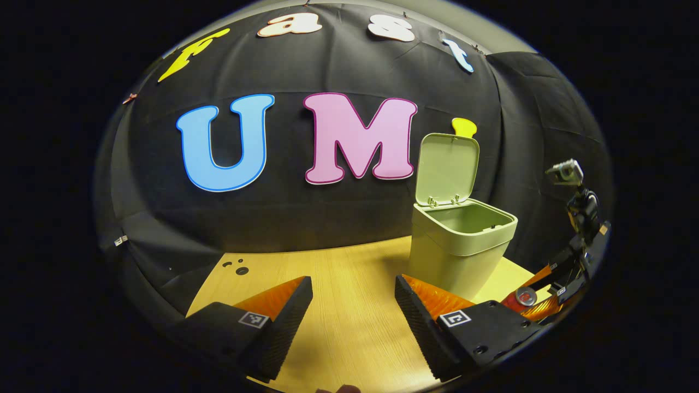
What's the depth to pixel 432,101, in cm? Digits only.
35.7
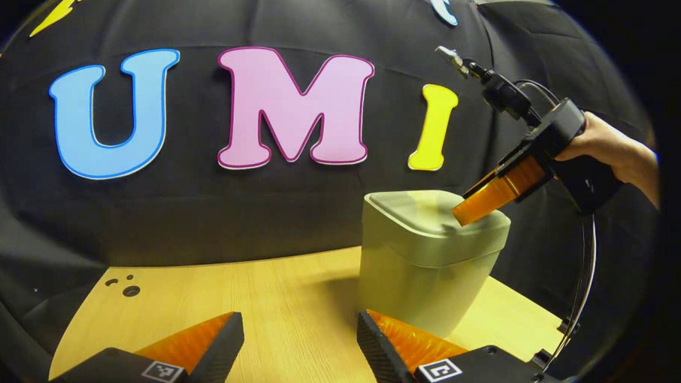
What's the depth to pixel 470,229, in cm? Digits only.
25.0
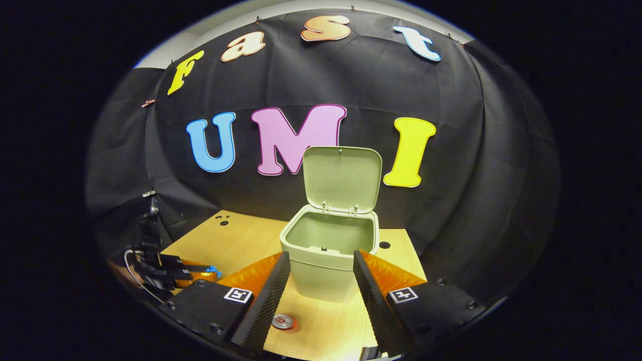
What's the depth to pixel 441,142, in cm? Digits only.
44.4
